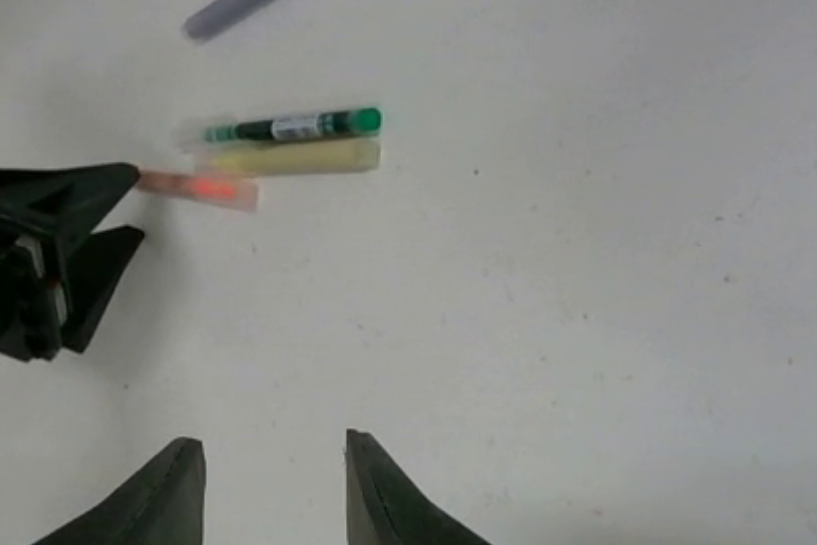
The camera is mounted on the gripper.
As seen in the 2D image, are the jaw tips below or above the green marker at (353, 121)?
The jaw tips appear below the green marker at (353, 121) in the 2D image.
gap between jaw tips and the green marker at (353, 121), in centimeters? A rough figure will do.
The gap is 20 centimeters.
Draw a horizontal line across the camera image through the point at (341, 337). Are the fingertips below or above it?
The fingertips appear below the point at (341, 337) in the camera image.
